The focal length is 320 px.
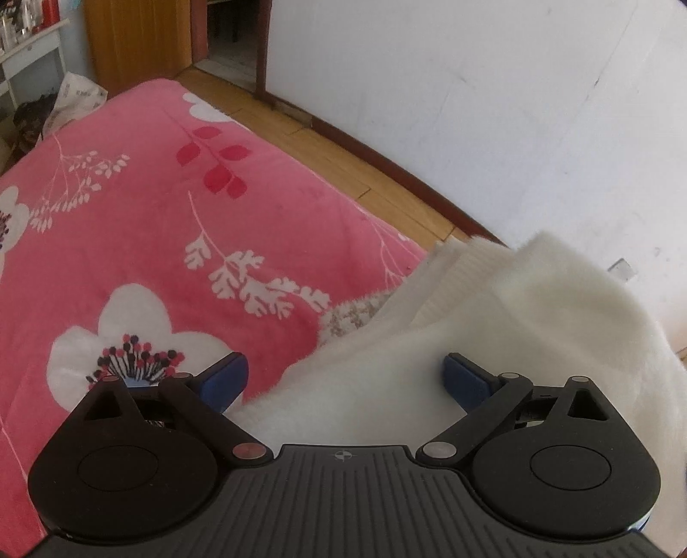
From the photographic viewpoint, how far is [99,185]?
0.37 m

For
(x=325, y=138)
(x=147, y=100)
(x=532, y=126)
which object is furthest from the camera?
(x=325, y=138)

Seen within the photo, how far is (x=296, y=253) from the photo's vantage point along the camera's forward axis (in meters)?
0.38

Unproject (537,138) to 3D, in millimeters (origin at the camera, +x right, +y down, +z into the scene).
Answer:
(595, -452, 795)

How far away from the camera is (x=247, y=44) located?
1806mm

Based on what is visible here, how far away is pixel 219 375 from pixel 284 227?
0.995 feet

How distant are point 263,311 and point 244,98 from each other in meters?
1.63

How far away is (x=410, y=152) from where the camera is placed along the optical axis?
116.3 cm

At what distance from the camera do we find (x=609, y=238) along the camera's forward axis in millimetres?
801

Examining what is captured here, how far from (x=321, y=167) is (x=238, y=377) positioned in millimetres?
1293

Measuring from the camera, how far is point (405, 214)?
4.087 feet

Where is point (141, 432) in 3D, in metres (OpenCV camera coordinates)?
(-0.050, 0.036, 0.061)

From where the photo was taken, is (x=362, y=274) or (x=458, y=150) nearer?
(x=362, y=274)

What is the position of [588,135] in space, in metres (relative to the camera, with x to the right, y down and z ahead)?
(0.711, -0.436, 0.665)

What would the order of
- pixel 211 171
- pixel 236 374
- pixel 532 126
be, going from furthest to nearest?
pixel 532 126 > pixel 211 171 > pixel 236 374

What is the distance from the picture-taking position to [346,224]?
41.3 centimetres

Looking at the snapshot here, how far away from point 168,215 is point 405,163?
1044mm

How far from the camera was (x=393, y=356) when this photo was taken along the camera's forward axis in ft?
0.46

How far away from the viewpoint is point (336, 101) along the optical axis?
121.5 centimetres

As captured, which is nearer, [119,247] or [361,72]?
[119,247]

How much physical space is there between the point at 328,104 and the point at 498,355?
1.39m

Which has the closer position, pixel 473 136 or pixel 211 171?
pixel 211 171

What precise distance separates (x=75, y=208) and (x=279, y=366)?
391 mm
